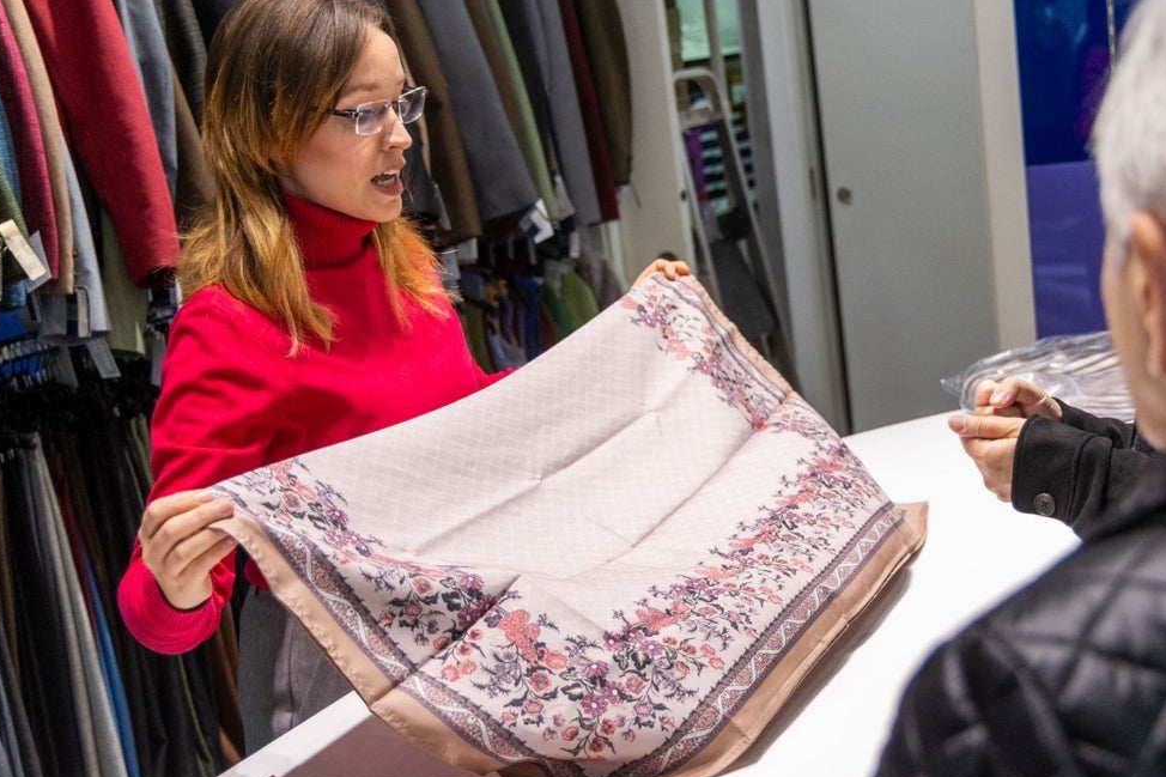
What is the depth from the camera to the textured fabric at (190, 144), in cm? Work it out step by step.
Edges: (178, 76), (181, 228)
Actual size across the line of sight ~ 30.9 cm
Apparent size = sqrt((181 - 178)**2 + (228 - 76)**2) = 152 px
Focal length ~ 1350 px
Distance from the camera = focal length * actual size / apparent size = 1350 * 30.9 / 152 = 274.4 cm
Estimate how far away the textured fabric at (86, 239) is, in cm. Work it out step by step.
Edges: (63, 144), (101, 333)
Actual size across the line of sight ~ 36.0 cm
Apparent size = sqrt((101 - 63)**2 + (333 - 144)**2) = 193 px
Distance from the camera = focal length * actual size / apparent size = 1350 * 36.0 / 193 = 251.8 cm
